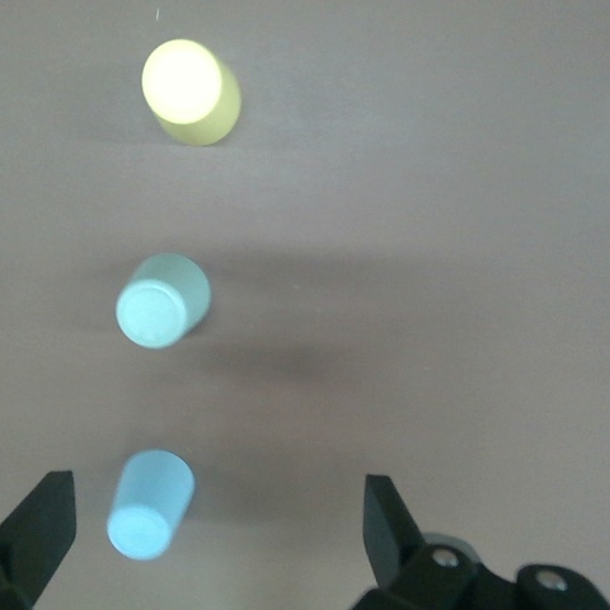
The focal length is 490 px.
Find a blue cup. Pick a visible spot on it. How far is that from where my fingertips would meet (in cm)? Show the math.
Where the fingertips would meet: at (224, 486), depth ≈ 16.4 cm
Blue cup: at (150, 505), depth ≈ 43.8 cm
Ahead = object depth - fingertip depth = 43.8 - 16.4 = 27.4 cm
Right of the fingertips ≈ -8.5 cm
Down from the fingertips ≈ 11.8 cm
Total distance = sqrt(ahead^2 + right^2 + down^2) = sqrt(27.4^2 + (-8.5)^2 + 11.8^2) = 31.0 cm
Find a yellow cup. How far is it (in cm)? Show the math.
Location: (188, 89)
Opposite edges: (160, 122), (221, 61)
Span in the image = sqrt((221 - 160)^2 + (122 - 61)^2) = 86 px
Actual span ≈ 6.1 cm
Depth = focal length * actual span / span in the image = 490 * 6.1 / 86 = 34.8 cm
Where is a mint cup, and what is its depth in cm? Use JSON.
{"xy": [163, 301], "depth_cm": 38.2}
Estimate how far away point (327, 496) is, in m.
0.519
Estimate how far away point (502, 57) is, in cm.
41.3
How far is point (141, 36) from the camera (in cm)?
41.4
